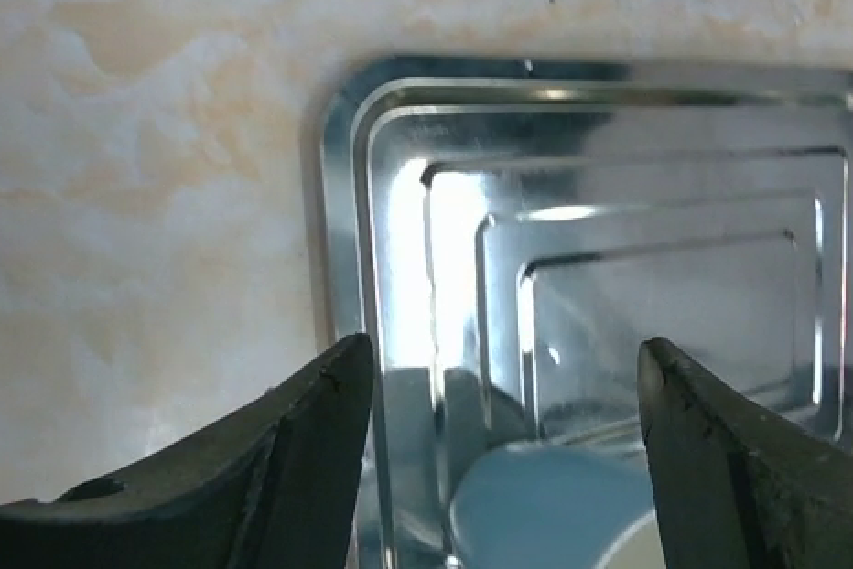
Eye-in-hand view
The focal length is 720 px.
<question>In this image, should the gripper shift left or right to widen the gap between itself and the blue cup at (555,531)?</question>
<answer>Left.</answer>
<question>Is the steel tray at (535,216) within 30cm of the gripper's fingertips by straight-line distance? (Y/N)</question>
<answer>Y.</answer>
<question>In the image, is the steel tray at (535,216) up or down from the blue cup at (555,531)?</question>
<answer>Up.</answer>
